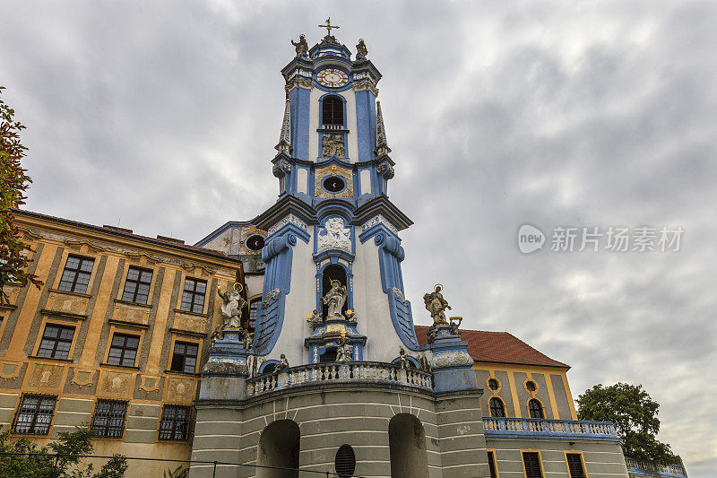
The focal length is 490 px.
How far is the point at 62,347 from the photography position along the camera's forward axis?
2066 centimetres

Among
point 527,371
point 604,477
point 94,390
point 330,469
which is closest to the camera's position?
point 330,469

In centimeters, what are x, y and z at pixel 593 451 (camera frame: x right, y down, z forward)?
(1255, 1133, 2588)

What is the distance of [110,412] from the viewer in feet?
66.2

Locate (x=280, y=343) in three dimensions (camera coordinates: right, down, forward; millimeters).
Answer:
(-3800, 5037, 23500)

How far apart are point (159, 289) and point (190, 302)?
1.59 meters

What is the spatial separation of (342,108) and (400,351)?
18929 millimetres

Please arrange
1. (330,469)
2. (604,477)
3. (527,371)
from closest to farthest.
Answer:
(330,469)
(604,477)
(527,371)

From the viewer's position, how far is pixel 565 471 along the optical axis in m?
24.9

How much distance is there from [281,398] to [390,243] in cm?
1140

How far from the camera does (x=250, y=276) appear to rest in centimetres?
3189

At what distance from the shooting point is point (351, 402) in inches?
717

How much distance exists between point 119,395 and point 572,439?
22.4 m

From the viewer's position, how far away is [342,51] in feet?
124

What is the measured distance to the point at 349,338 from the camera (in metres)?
22.2

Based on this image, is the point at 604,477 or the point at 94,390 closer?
the point at 94,390

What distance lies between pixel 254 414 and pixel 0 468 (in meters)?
8.15

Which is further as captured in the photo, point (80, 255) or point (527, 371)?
point (527, 371)

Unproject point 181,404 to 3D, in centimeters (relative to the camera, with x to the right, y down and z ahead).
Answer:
(-783, 729, 2145)

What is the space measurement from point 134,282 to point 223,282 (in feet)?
14.0

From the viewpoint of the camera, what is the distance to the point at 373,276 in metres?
26.6

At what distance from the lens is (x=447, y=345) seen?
22562 mm

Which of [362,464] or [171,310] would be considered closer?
[362,464]
